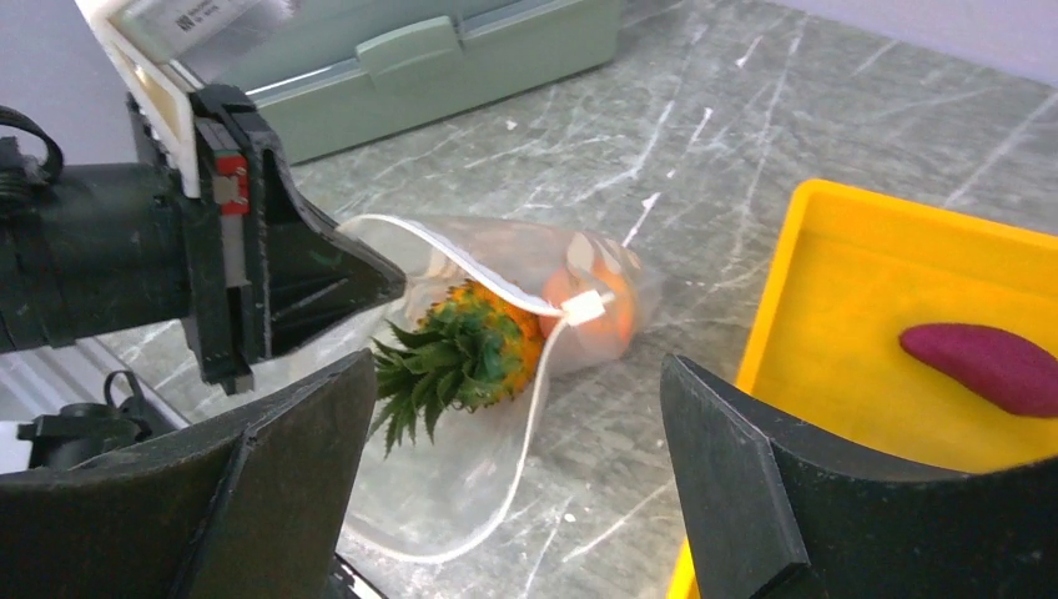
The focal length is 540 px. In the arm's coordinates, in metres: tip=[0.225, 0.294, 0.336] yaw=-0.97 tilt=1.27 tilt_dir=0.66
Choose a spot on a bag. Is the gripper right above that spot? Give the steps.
Bag: pixel (434, 489)
Where the gripper would land: (608, 471)
Error right in the picture ~ -0.149 m
Error up in the picture ~ -0.013 m
Picture right, in the arm's axes = (cos(yaw), sin(yaw)) = (cos(-0.97), sin(-0.97)) = (0.565, -0.825)
Picture up, in the arm's axes = (-sin(yaw), cos(yaw)) = (0.825, 0.565)
Move = error right * picture right + error up * picture up = -0.149 * (0.565, -0.825) + (-0.013) * (0.825, 0.565) = (-0.095, 0.116) m
Goal = tip + move = (0.225, 0.294) + (-0.095, 0.116) = (0.130, 0.410) m
Distance to move = sqrt((-0.095)**2 + 0.116**2) = 0.150 m
Lined up (within 0.02 m)? 0.150 >= 0.02, so no
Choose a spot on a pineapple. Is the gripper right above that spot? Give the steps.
Pineapple: pixel (461, 367)
Where the gripper would land: (608, 471)
Error right in the picture ~ -0.087 m
Error up in the picture ~ 0.057 m
Picture right, in the arm's axes = (cos(yaw), sin(yaw)) = (cos(-0.97), sin(-0.97)) = (0.565, -0.825)
Picture up, in the arm's axes = (-sin(yaw), cos(yaw)) = (0.825, 0.565)
Move = error right * picture right + error up * picture up = -0.087 * (0.565, -0.825) + 0.057 * (0.825, 0.565) = (-0.002, 0.104) m
Goal = tip + move = (0.225, 0.294) + (-0.002, 0.104) = (0.223, 0.398) m
Distance to move = sqrt((-0.002)**2 + 0.104**2) = 0.104 m
Lined up (within 0.02 m)? 0.104 >= 0.02, so no
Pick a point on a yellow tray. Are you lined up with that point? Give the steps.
Yellow tray: pixel (887, 262)
Where the gripper would land: (608, 471)
Error right in the picture ~ 0.249 m
Error up in the picture ~ 0.170 m
Picture right, in the arm's axes = (cos(yaw), sin(yaw)) = (cos(-0.97), sin(-0.97)) = (0.565, -0.825)
Picture up, in the arm's axes = (-sin(yaw), cos(yaw)) = (0.825, 0.565)
Move = error right * picture right + error up * picture up = 0.249 * (0.565, -0.825) + 0.170 * (0.825, 0.565) = (0.281, -0.109) m
Goal = tip + move = (0.225, 0.294) + (0.281, -0.109) = (0.506, 0.185) m
Distance to move = sqrt(0.281**2 + (-0.109)**2) = 0.301 m
Lined up (within 0.02 m)? 0.301 >= 0.02, so no
